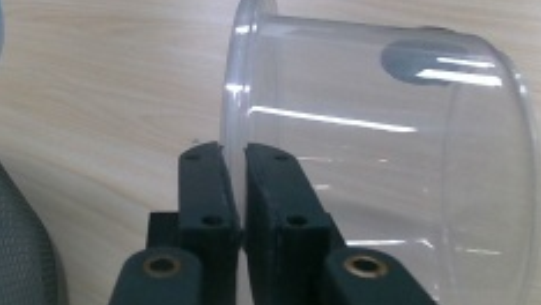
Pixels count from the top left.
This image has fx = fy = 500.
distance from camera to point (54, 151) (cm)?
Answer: Maybe 28.3 cm.
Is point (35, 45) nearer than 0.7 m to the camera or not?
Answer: yes
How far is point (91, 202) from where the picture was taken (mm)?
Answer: It's 256 mm away.
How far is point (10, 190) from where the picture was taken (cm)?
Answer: The depth is 20.7 cm.
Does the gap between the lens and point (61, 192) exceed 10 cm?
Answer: yes
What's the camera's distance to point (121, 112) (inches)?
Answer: Maybe 11.7 in.
